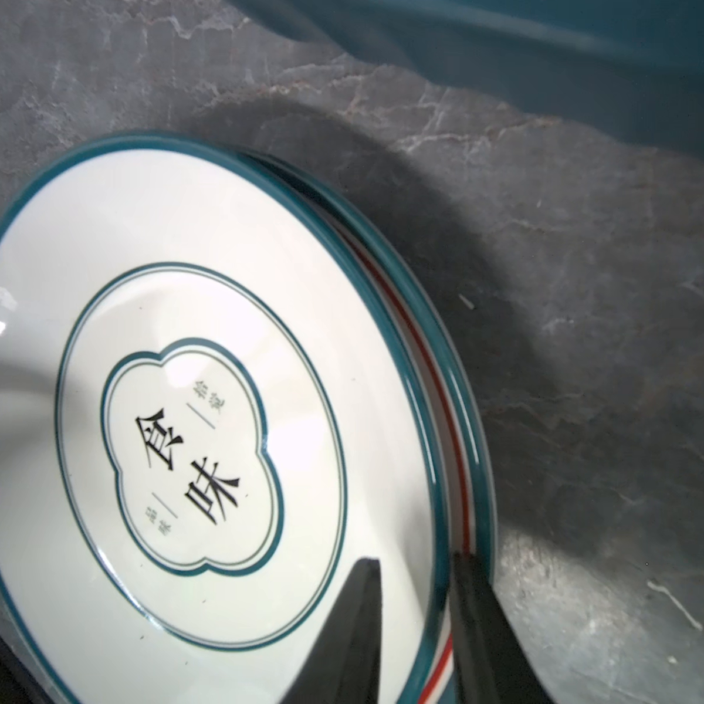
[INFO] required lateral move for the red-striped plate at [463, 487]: right
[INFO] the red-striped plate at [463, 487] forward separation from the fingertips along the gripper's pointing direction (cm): 0.7
